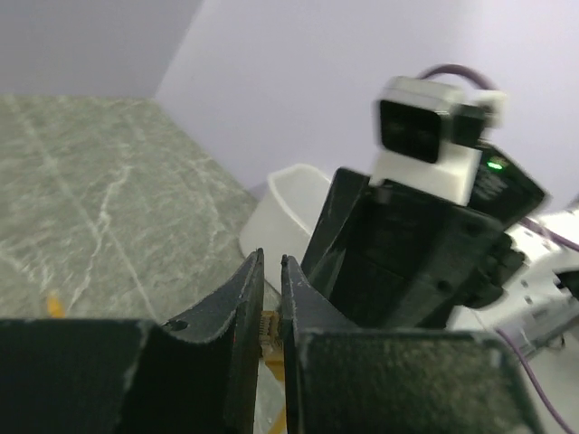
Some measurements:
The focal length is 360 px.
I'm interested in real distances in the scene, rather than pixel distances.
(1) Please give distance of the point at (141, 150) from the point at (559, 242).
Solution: The point at (141, 150) and the point at (559, 242) are 670 millimetres apart.
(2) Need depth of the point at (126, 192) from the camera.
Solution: The point at (126, 192) sits 577 millimetres from the camera.
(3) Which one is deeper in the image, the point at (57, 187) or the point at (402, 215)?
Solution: Ranking the point at (402, 215) and the point at (57, 187) by depth, the farther comes out as the point at (57, 187).
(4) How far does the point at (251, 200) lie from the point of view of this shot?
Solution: The z-distance from the camera to the point at (251, 200) is 821 millimetres.
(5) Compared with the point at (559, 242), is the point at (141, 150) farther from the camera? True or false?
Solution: True.
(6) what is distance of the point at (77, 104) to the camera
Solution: Seen from the camera, the point at (77, 104) lies at a depth of 660 millimetres.
